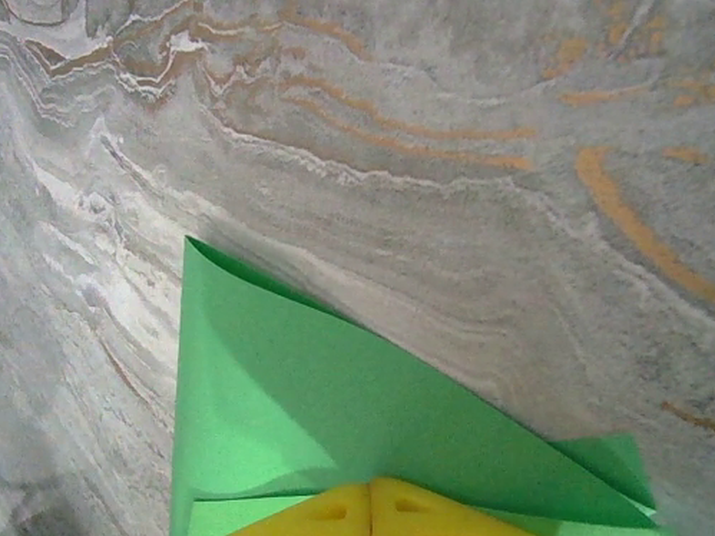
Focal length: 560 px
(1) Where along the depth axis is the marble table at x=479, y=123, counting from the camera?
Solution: Looks like 7.0 centimeters.
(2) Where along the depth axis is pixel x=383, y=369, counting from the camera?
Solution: Looks like 8.8 centimeters.
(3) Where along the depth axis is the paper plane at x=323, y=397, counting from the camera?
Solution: Looks like 9.8 centimeters.
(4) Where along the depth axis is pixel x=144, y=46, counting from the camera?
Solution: Looks like 11.5 centimeters.
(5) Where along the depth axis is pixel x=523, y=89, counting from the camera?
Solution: Looks like 6.6 centimeters.
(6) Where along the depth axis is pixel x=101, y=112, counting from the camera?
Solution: Looks like 13.1 centimeters.
